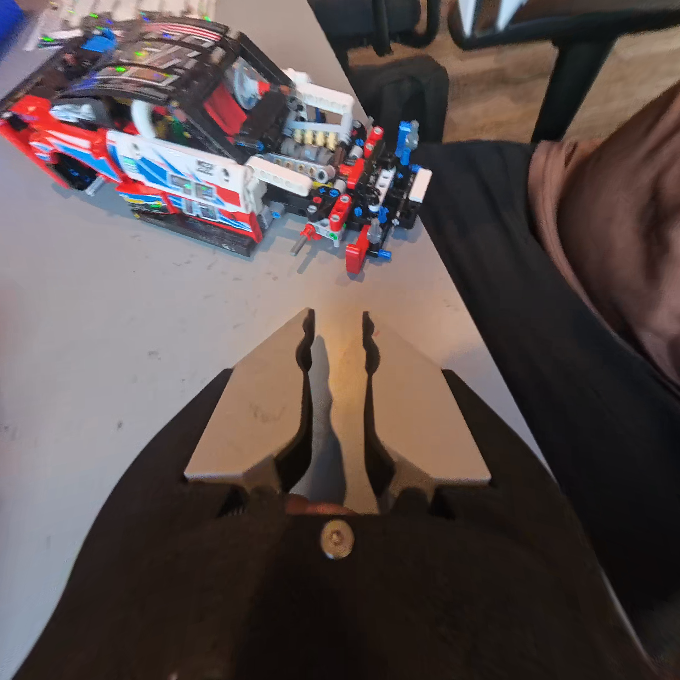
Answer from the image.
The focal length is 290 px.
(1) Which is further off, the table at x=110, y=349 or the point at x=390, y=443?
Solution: the table at x=110, y=349
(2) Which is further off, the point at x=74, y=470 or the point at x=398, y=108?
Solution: the point at x=398, y=108
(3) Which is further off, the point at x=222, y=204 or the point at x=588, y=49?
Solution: the point at x=588, y=49
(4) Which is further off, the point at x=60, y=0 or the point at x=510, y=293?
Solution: the point at x=60, y=0
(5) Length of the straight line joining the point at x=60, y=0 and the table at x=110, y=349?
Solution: 48.2 centimetres
